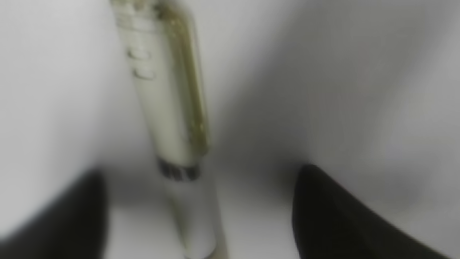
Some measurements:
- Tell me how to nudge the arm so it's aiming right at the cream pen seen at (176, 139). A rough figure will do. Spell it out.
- left: seven millimetres; up: twenty-six millimetres
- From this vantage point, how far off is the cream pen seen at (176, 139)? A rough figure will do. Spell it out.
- one hundred two millimetres
